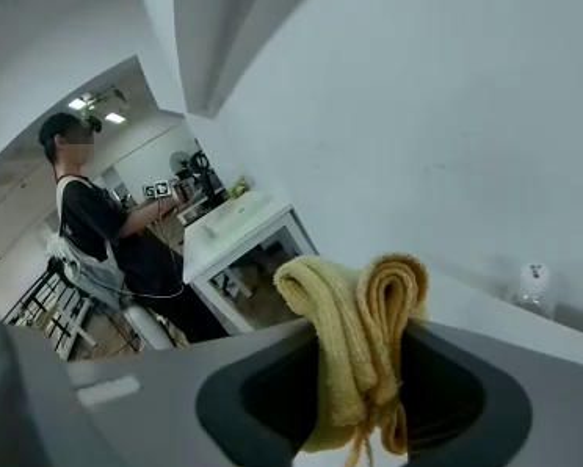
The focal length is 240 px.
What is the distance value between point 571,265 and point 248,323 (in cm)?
136.8

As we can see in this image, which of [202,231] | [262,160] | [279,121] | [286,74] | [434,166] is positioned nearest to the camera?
[434,166]

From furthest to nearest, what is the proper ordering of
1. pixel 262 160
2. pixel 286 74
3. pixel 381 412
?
1. pixel 262 160
2. pixel 286 74
3. pixel 381 412

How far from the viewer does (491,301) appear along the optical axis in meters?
0.14

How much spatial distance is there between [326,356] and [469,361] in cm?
5.3

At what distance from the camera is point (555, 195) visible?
5.49 inches

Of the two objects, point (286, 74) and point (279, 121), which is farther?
point (279, 121)

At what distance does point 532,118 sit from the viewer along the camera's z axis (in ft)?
0.42

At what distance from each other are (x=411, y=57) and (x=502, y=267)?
323mm

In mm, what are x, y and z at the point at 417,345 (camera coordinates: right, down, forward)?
(45, 45, 78)

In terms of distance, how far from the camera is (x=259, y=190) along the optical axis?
165.7 centimetres

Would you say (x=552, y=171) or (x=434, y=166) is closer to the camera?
(x=552, y=171)

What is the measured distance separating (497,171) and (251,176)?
165.8cm

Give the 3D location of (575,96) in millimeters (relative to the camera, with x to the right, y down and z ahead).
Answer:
(221, -111, 80)

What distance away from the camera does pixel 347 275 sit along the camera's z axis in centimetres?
9.7

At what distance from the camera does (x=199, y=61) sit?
31.77 inches

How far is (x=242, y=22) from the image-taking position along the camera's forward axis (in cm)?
53.0

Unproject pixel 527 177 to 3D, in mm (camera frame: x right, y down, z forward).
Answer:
(242, -55, 162)

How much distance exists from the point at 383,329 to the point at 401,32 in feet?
1.01

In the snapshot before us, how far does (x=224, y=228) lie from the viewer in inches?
55.56

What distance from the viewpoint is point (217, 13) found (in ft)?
1.63

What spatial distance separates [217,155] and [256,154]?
96.7 centimetres

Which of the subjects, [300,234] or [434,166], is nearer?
[434,166]
